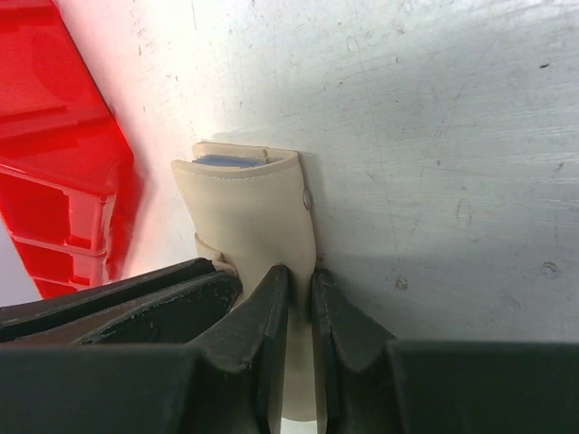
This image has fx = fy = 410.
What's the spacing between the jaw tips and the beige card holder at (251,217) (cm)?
Distance is 2.7 cm.

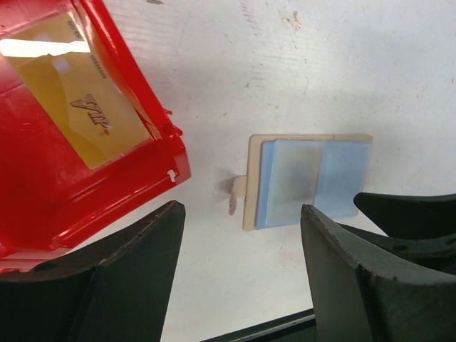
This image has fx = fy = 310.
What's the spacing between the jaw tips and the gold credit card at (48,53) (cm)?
Distance is 17.9 cm.

